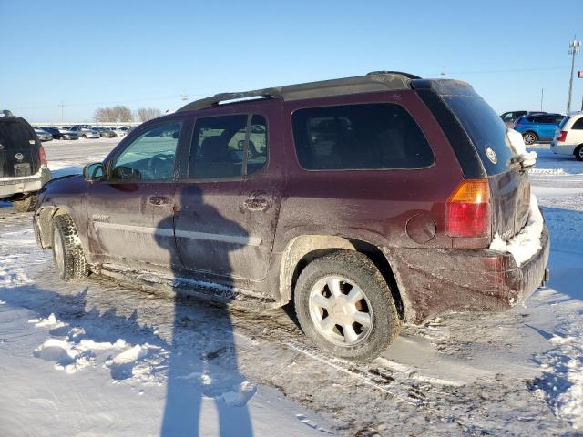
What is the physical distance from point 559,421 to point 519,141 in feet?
6.66

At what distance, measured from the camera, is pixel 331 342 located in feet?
11.1

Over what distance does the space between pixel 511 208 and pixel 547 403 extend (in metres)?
1.26

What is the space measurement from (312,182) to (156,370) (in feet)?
5.48

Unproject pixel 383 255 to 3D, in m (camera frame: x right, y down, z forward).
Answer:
(0.62, 0.25, 3.11)

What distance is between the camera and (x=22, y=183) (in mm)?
9523

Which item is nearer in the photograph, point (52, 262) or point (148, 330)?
point (148, 330)

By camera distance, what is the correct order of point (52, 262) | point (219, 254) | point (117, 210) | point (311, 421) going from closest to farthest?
point (311, 421) < point (219, 254) < point (117, 210) < point (52, 262)

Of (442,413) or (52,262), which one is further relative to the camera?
(52,262)

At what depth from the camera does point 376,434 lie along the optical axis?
251cm

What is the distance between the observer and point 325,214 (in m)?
3.20

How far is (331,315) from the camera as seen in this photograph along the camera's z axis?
3.37 m

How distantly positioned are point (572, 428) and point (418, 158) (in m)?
1.73

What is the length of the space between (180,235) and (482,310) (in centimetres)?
248

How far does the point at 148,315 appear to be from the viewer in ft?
13.9

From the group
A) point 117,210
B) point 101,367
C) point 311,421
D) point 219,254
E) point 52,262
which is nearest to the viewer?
point 311,421

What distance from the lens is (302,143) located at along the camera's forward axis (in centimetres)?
345

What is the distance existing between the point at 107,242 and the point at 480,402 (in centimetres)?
372

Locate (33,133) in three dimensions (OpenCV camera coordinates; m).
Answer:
(-5.51, -1.82, 9.90)

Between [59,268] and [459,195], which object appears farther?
[59,268]

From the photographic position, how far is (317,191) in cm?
326

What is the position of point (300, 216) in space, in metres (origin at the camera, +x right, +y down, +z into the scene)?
(0.06, -0.02, 3.32)

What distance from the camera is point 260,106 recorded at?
372 cm
